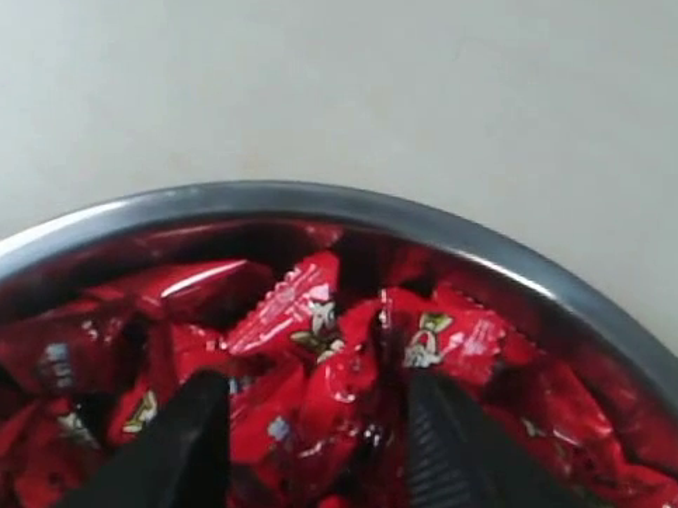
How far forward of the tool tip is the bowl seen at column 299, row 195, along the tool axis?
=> About 37 mm, forward only.
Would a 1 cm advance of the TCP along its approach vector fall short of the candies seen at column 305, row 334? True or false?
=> True
